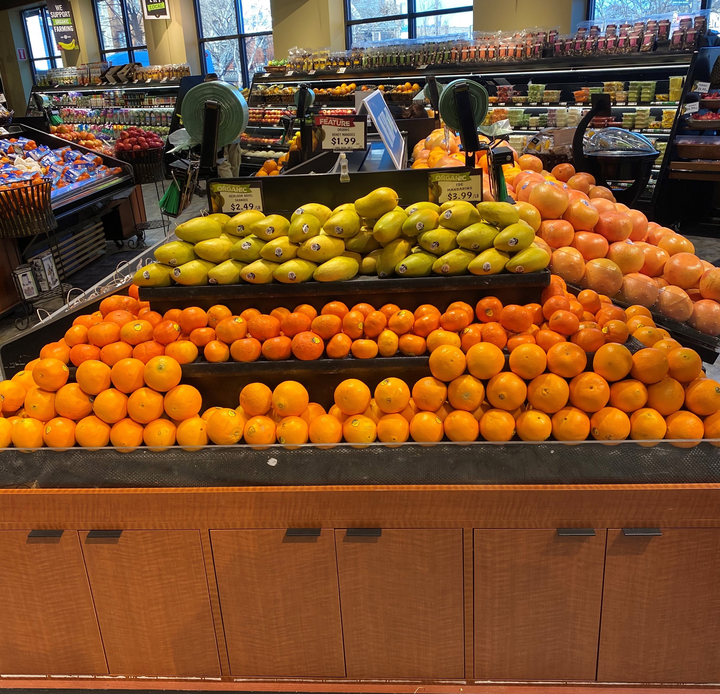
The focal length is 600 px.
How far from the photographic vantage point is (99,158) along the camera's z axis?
6.73 meters

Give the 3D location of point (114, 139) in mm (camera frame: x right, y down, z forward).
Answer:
(-3760, -3180, 9180)

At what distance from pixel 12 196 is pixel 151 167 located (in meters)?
2.69

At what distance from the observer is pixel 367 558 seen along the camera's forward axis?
63.2 inches

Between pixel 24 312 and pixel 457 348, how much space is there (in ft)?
15.7

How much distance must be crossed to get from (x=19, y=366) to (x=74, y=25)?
48.7ft

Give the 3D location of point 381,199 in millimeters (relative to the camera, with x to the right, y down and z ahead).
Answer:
(65, -441, 1790)

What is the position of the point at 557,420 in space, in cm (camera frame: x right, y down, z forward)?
(53, 20, 161)

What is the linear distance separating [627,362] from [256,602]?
1.21 meters

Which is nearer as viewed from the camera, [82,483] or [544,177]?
[82,483]

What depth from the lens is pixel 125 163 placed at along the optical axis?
6.73 m

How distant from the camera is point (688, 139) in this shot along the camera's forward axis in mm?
6219

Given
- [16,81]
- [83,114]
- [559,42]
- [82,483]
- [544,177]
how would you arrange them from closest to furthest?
1. [82,483]
2. [544,177]
3. [559,42]
4. [83,114]
5. [16,81]

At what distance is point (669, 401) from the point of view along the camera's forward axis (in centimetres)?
159

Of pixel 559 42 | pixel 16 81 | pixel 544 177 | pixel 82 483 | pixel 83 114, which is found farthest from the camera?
pixel 16 81

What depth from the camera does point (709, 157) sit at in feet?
19.9

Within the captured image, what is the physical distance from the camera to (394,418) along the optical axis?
1.65m

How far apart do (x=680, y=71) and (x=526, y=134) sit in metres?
1.62

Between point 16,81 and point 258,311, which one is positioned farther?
point 16,81

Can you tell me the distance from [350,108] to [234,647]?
649 centimetres

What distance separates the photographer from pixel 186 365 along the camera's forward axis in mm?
1782

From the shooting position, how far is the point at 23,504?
1.64 m

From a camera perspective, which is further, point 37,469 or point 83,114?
point 83,114
